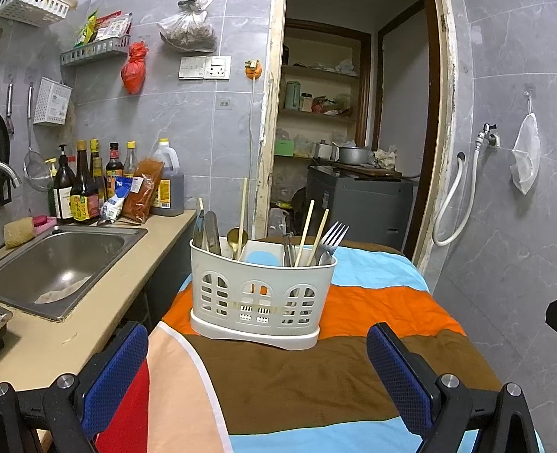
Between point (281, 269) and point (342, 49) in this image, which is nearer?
point (281, 269)

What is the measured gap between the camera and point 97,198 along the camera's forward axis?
700 mm

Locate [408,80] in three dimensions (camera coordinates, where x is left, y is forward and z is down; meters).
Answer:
(-0.840, 1.374, -0.941)

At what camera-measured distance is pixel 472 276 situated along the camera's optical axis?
834mm

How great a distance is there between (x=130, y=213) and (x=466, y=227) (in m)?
1.24

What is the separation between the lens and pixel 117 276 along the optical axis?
444 mm

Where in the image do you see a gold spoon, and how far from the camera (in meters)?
(234, 239), 0.358 meters

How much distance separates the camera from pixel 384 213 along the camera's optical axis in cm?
137.1

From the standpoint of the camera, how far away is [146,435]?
174mm

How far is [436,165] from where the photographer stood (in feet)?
3.12

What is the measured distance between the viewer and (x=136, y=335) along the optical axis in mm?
91

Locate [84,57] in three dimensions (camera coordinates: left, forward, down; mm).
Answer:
(637, 590, -605)

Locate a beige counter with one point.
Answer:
(58, 337)

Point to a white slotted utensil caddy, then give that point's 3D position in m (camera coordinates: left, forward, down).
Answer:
(262,293), at (0.019, 0.310, 0.079)

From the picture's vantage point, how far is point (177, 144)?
83.3 centimetres

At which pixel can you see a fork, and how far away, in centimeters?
(333,237), 35.8 centimeters

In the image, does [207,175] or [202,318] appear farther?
[207,175]

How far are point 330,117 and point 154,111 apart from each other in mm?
1629

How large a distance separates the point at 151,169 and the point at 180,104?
24.7cm

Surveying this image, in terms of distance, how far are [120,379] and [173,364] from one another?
0.25 metres

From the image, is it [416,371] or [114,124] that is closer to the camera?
[416,371]

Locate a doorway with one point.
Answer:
(349, 142)

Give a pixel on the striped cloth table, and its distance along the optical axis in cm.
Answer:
[305,380], 28.0 cm
